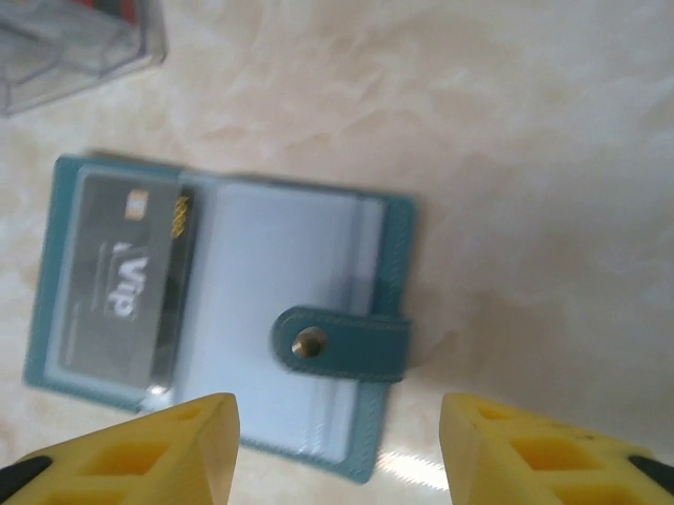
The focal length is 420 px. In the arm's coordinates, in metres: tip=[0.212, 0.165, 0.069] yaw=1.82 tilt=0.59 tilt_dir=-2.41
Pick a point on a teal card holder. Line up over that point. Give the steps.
Teal card holder: at (323, 339)
Going straight down, the gripper lands at: (377, 374)
Error right in the picture ≈ -0.016 m
Error up in the picture ≈ 0.011 m
Picture right, in the arm's axes = (cos(yaw), sin(yaw)) = (cos(1.82), sin(1.82)) = (-0.247, 0.969)
Picture up, in the arm's axes = (-sin(yaw), cos(yaw)) = (-0.969, -0.247)
Move = error right × picture right + error up × picture up = -0.016 × (-0.247, 0.969) + 0.011 × (-0.969, -0.247) = (-0.007, -0.018) m
New position = tip + move = (0.212, 0.165) + (-0.007, -0.018) = (0.205, 0.147) m
Distance to move = √((-0.007)² + (-0.018)²) = 0.019 m
Lined up to begin with (within 0.02 m)? 0.019 < 0.02, so yes
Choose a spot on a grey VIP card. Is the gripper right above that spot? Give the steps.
Grey VIP card: at (127, 231)
Going straight down, the gripper lands at: (377, 374)
Error right in the picture ≈ -0.108 m
Error up in the picture ≈ 0.051 m
Picture right, in the arm's axes = (cos(yaw), sin(yaw)) = (cos(1.82), sin(1.82)) = (-0.247, 0.969)
Picture up, in the arm's axes = (-sin(yaw), cos(yaw)) = (-0.969, -0.247)
Move = error right × picture right + error up × picture up = -0.108 × (-0.247, 0.969) + 0.051 × (-0.969, -0.247) = (-0.023, -0.117) m
New position = tip + move = (0.212, 0.165) + (-0.023, -0.117) = (0.189, 0.048) m
Distance to move = √((-0.023)² + (-0.117)²) = 0.119 m
Lined up (within 0.02 m)? 0.119 ≥ 0.02, so no
